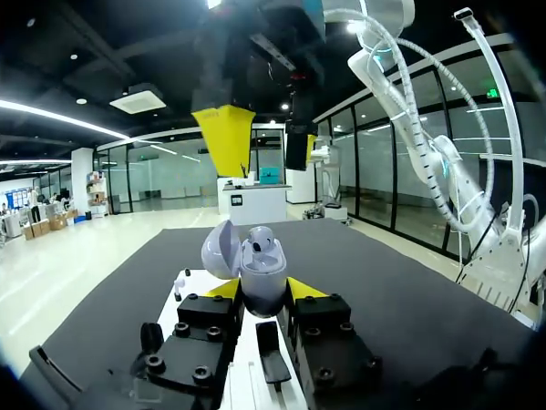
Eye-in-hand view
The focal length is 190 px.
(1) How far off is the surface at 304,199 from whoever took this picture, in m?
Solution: The depth is 4.776m.
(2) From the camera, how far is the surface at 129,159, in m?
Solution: The surface at 129,159 sits about 4.389m away.
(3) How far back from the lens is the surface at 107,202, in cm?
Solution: It's about 414.9cm away.
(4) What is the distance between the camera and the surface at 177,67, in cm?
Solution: Looks like 222.0cm.
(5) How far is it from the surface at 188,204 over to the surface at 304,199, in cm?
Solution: Around 302.7cm.
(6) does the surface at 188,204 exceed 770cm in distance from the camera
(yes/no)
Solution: no
